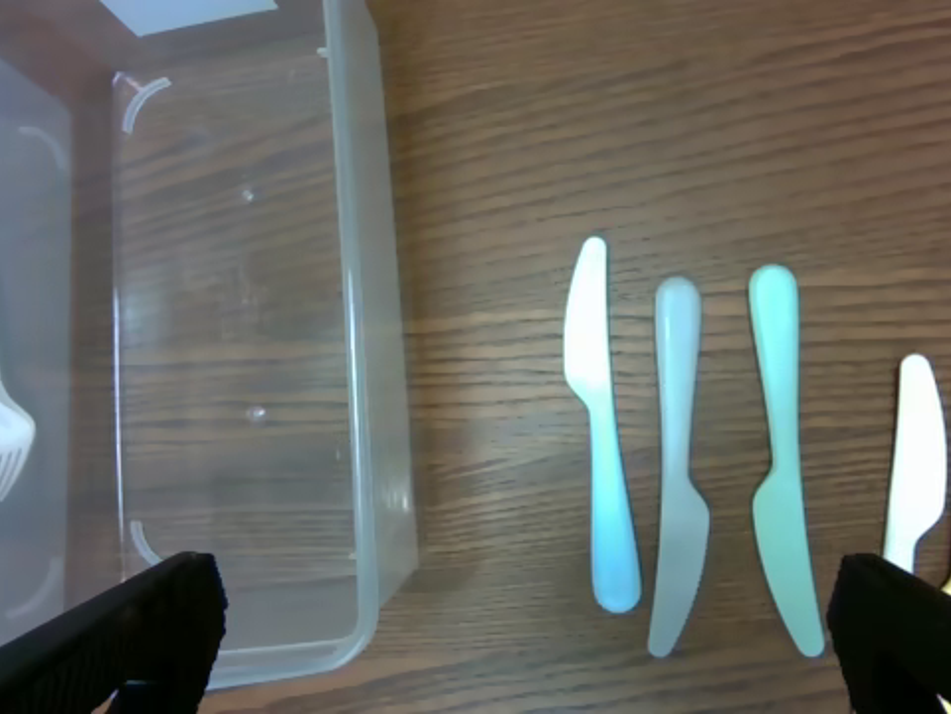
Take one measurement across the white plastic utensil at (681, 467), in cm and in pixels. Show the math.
Actual span: about 16.5 cm
Edge pixels: (678, 638), (686, 281)
Span in the image = sqrt((686 - 678)^2 + (638 - 281)^2) = 357 px
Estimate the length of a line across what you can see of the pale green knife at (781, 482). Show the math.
Actual span: about 17.0 cm
Edge pixels: (765, 266), (793, 640)
Span in the image = sqrt((793 - 765)^2 + (640 - 266)^2) = 375 px
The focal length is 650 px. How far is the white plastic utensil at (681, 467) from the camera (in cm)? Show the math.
Distance from the camera = focal length * actual span / span in the image = 650 * 16.5 / 357 = 30.0 cm
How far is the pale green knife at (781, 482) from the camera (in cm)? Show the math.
Distance from the camera = focal length * actual span / span in the image = 650 * 17.0 / 375 = 29.5 cm
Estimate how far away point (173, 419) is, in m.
0.34
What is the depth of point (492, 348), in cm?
32.1
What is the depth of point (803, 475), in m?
0.29
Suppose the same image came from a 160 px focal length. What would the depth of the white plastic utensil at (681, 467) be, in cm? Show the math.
Distance from the camera = focal length * actual span / span in the image = 160 * 16.5 / 357 = 7.4 cm
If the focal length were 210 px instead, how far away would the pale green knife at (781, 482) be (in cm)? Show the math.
Distance from the camera = focal length * actual span / span in the image = 210 * 17.0 / 375 = 9.5 cm
